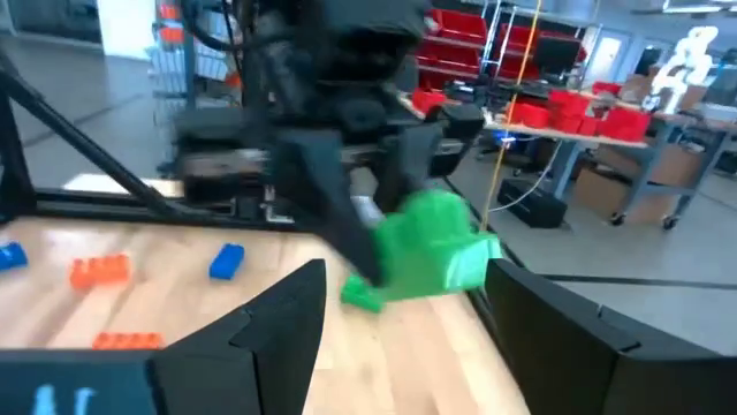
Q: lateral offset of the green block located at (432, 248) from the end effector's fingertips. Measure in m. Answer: Right: 0.013 metres.
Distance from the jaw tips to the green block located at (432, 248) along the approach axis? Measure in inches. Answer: 1.3 inches.
